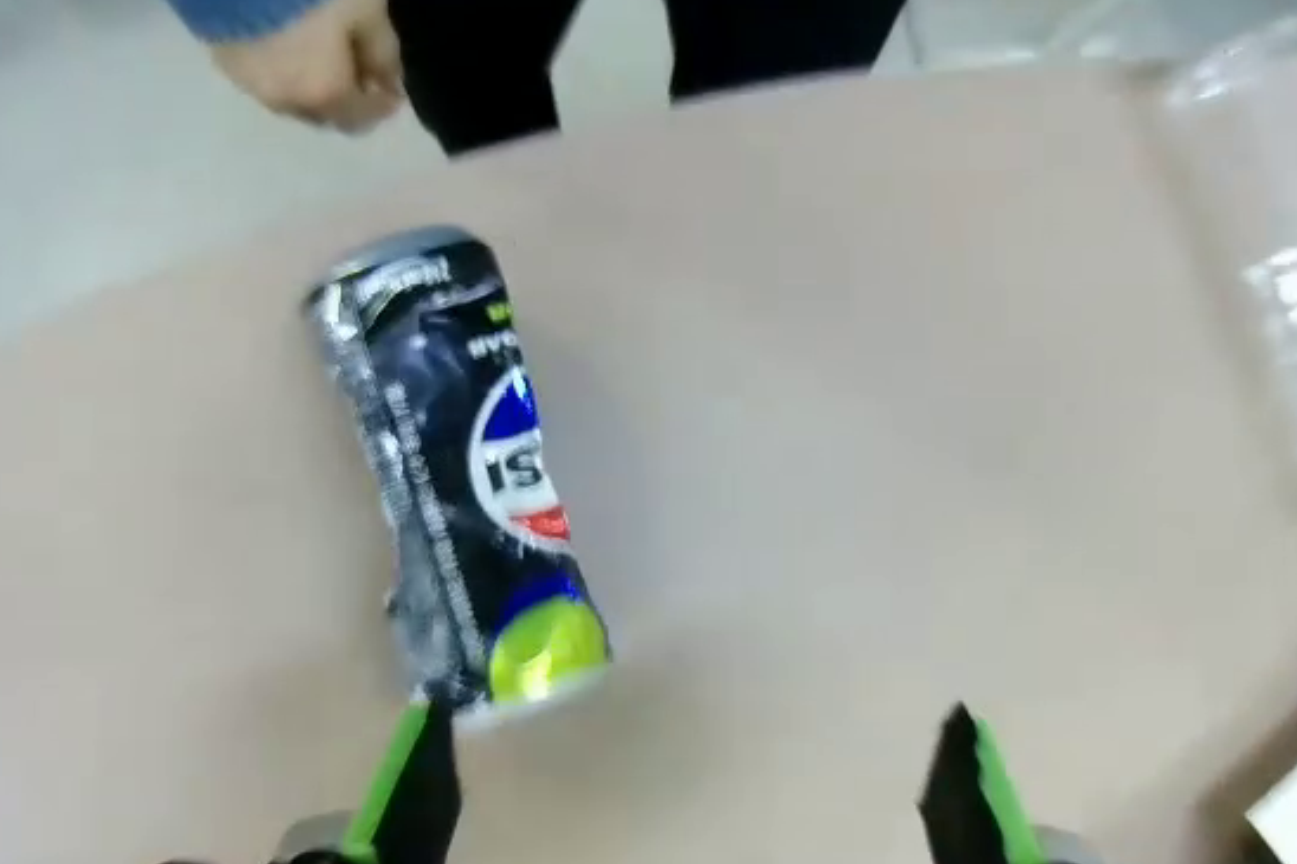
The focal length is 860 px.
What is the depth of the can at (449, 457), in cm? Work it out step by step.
Physical size ≈ 11.3 cm
Edges: (386, 239), (523, 709)
Size in the image = √((523 - 386)² + (709 - 239)²) = 490 px
Depth = focal length · physical size / size in the image = 860 · 11.3 / 490 = 19.8 cm
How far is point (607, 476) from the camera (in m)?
0.243
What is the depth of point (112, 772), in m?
0.216
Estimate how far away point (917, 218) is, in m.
0.263
